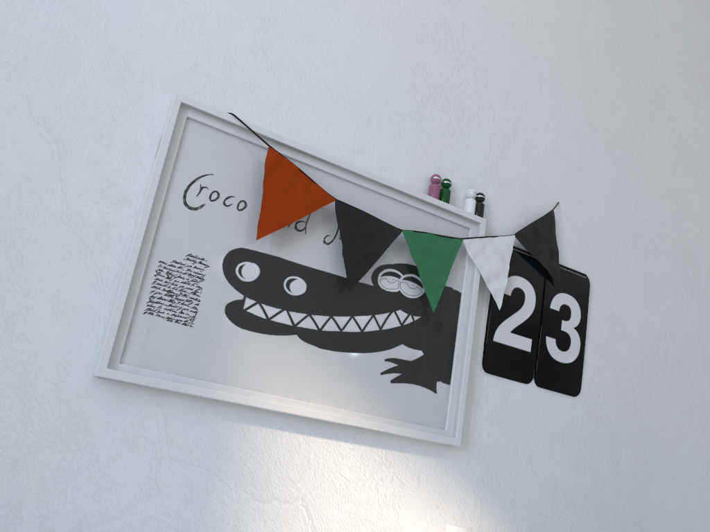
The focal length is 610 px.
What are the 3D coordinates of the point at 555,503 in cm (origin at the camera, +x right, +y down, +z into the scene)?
(45, 52, 137)

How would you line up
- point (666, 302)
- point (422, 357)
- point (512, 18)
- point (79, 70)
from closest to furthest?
point (79, 70)
point (422, 357)
point (512, 18)
point (666, 302)

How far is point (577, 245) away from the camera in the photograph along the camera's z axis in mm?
1542

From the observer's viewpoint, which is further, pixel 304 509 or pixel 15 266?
pixel 304 509

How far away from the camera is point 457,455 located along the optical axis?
126 cm

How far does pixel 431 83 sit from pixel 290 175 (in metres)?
0.47

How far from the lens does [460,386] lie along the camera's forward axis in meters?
1.26

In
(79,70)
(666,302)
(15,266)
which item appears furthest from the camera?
(666,302)

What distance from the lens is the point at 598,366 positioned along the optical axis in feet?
4.94

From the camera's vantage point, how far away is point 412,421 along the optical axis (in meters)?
1.19

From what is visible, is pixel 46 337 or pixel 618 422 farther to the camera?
pixel 618 422

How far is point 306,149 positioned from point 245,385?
45 cm

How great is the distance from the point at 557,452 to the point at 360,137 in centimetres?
83

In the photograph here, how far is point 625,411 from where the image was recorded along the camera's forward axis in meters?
1.53

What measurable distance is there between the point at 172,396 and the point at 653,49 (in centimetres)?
171

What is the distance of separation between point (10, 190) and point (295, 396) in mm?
560

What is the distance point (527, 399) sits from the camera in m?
1.38

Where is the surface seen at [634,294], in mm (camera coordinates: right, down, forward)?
(738, 61, 1621)

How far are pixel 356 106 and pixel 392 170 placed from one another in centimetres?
15

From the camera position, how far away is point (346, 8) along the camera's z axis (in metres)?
1.31

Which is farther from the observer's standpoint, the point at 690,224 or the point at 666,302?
the point at 690,224

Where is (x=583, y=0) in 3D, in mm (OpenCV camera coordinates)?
(640, -759, 1722)

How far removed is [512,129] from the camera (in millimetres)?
1495
